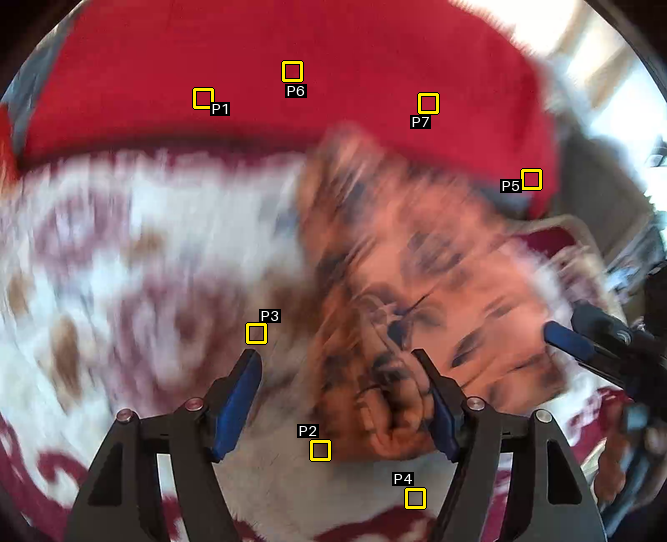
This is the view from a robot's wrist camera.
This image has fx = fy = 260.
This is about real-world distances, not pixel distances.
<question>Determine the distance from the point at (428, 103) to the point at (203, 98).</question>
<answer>379 mm</answer>
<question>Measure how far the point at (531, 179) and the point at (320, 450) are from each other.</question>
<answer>698 mm</answer>
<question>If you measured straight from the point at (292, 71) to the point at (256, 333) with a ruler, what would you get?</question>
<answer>376 mm</answer>
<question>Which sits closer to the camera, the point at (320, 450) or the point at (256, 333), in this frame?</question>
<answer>the point at (320, 450)</answer>
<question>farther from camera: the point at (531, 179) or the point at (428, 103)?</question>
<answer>the point at (531, 179)</answer>
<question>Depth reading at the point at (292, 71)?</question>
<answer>286 mm</answer>
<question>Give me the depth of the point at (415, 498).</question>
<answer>134 mm</answer>
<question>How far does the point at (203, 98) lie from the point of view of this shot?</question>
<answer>274 mm</answer>
